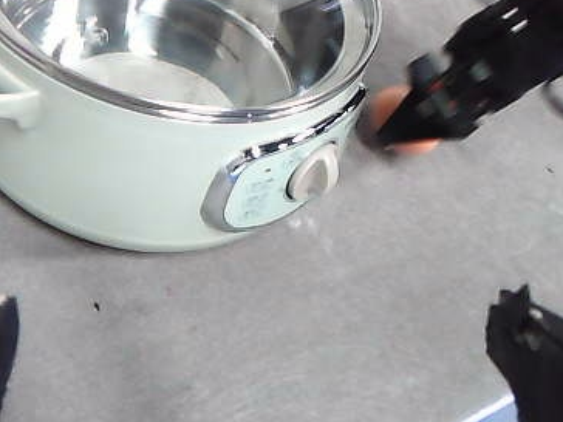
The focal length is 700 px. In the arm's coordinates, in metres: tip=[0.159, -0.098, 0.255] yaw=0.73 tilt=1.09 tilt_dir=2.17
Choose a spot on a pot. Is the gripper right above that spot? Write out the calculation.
Pot: at (107, 166)
Where the gripper would land: below the picture
Error right in the picture ~ -0.037 m
Error up in the picture ~ 0.167 m
Picture right, in the arm's axes = (cos(yaw), sin(yaw)) = (cos(0.73), sin(0.73)) = (0.745, 0.667)
Picture up, in the arm's axes = (-sin(yaw), cos(yaw)) = (-0.667, 0.745)
Move = error right * picture right + error up * picture up = -0.037 * (0.745, 0.667) + 0.167 * (-0.667, 0.745) = (-0.139, 0.100) m
Target = tip + move = (0.159, -0.098) + (-0.139, 0.100) = (0.020, 0.002) m
Length of the move = sqrt((-0.139)**2 + 0.100**2) = 0.171 m
Lined up (within 0.02 m)? 0.171 >= 0.02, so no
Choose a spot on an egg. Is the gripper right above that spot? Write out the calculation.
Egg: at (384, 107)
Where the gripper would land: below the picture
Error right in the picture ~ 0.154 m
Error up in the picture ~ 0.321 m
Picture right, in the arm's axes = (cos(yaw), sin(yaw)) = (cos(0.73), sin(0.73)) = (0.745, 0.667)
Picture up, in the arm's axes = (-sin(yaw), cos(yaw)) = (-0.667, 0.745)
Move = error right * picture right + error up * picture up = 0.154 * (0.745, 0.667) + 0.321 * (-0.667, 0.745) = (-0.099, 0.342) m
Target = tip + move = (0.159, -0.098) + (-0.099, 0.342) = (0.060, 0.244) m
Length of the move = sqrt((-0.099)**2 + 0.342**2) = 0.356 m
Lined up (within 0.02 m)? 0.356 >= 0.02, so no
